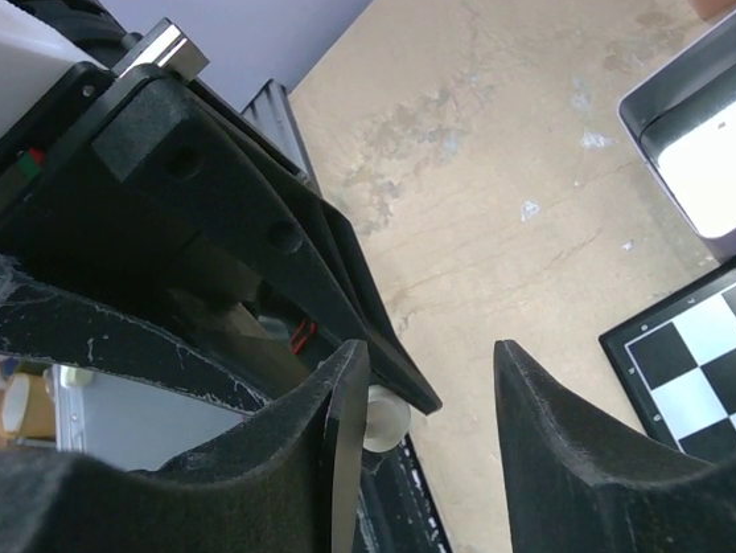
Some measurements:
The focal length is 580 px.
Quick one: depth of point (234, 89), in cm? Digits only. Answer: 71.7
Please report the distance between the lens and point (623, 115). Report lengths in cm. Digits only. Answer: 34.9
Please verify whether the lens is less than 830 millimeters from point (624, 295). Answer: yes
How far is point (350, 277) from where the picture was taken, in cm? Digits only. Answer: 20.0
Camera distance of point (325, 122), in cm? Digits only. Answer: 64.2
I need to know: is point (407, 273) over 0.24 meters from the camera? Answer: yes
